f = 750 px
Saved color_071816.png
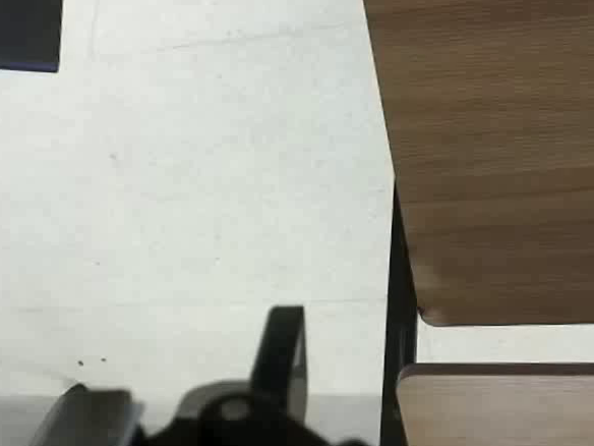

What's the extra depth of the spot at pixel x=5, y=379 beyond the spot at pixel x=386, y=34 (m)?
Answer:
about 1.65 metres
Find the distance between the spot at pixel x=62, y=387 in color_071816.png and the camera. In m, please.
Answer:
about 2.21 metres
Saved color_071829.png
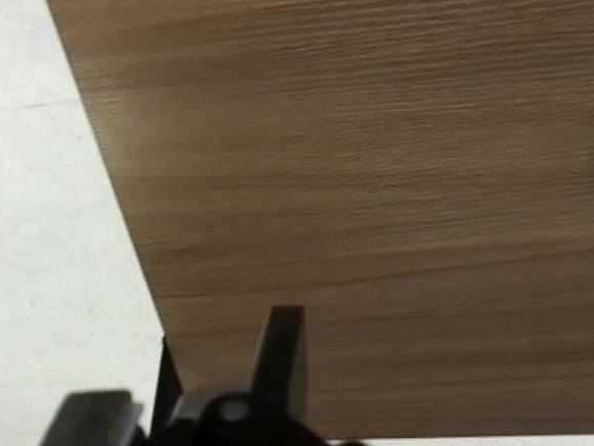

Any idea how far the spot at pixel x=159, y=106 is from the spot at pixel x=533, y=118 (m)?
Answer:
about 0.25 metres
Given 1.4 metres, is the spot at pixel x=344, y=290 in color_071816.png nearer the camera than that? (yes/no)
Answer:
no
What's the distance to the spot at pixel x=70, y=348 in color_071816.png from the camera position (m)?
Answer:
about 2.11 metres
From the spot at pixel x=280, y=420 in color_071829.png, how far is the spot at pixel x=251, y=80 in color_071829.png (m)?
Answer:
about 0.41 metres
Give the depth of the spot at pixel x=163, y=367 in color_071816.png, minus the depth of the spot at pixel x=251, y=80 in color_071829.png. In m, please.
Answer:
1.54 metres
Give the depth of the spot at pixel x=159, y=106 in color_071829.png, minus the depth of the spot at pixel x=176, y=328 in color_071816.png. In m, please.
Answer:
-1.43 metres
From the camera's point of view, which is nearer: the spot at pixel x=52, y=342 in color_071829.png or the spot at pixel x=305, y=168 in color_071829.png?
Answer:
the spot at pixel x=305, y=168 in color_071829.png
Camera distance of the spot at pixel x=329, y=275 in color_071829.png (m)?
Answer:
about 0.55 metres
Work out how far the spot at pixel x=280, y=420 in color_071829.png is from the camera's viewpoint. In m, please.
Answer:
about 0.11 metres
